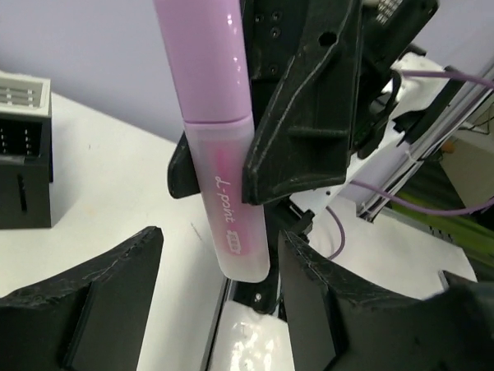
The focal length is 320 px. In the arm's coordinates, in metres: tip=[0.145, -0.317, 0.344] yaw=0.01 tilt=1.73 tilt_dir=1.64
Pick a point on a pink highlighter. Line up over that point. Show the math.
Pink highlighter: at (202, 34)
Going straight down, the gripper lands at: (217, 236)
Error right in the image ≈ -0.030 m
Error up in the image ≈ -0.009 m (measured in the arm's xy plane; from this camera angle, the point appears above the landing spot)
Image right, in the arm's axes = (cos(yaw), sin(yaw)) = (cos(0.01), sin(0.01)) = (1.000, 0.010)
Image up, in the arm's axes = (-sin(yaw), cos(yaw)) = (-0.010, 1.000)
Move = error right × image right + error up × image up = -0.030 × (1.000, 0.010) + (-0.009) × (-0.010, 1.000) = (-0.030, -0.009) m
Goal = tip + move = (0.145, -0.317) + (-0.030, -0.009) = (0.115, -0.326) m
Distance to move = √((-0.030)² + (-0.009)²) = 0.031 m
Lined up already (within 0.02 m)? 0.031 ≥ 0.02, so no
